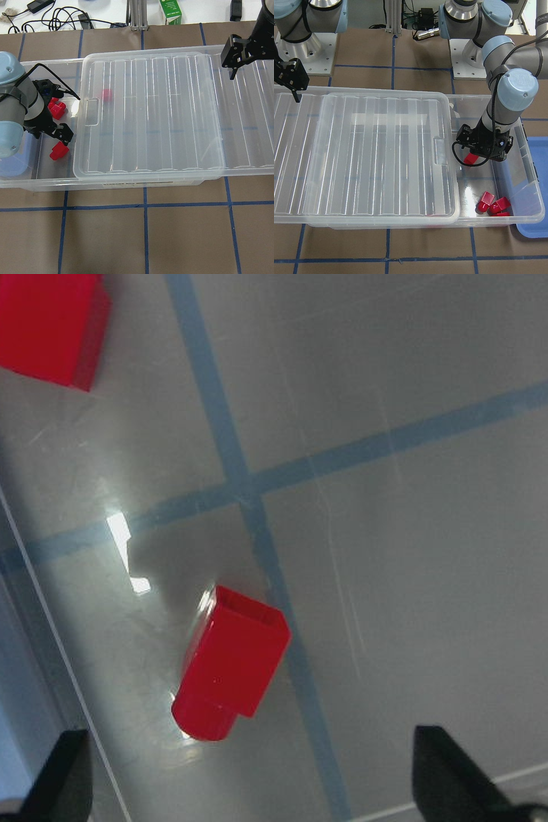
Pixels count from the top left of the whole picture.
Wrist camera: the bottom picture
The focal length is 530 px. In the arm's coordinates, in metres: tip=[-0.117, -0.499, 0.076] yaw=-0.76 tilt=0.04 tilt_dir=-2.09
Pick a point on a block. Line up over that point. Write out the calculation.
Block: pixel (233, 668)
Where the gripper would land: (239, 681)
Offset right in the picture ≈ -0.002 m
Offset up in the picture ≈ 0.006 m
Picture right, in the arm's axes = (cos(yaw), sin(yaw)) = (cos(-0.76), sin(-0.76)) = (0.725, -0.689)
Picture up, in the arm's axes = (-sin(yaw), cos(yaw)) = (0.689, 0.725)
Move = offset right × picture right + offset up × picture up = -0.002 × (0.725, -0.689) + 0.006 × (0.689, 0.725) = (0.003, 0.006) m
Target = tip + move = (-0.117, -0.499) + (0.003, 0.006) = (-0.114, -0.493) m
Length of the move = √(0.003² + 0.006²) = 0.007 m
Already lined up (within 0.02 m)? 0.007 < 0.02, so yes
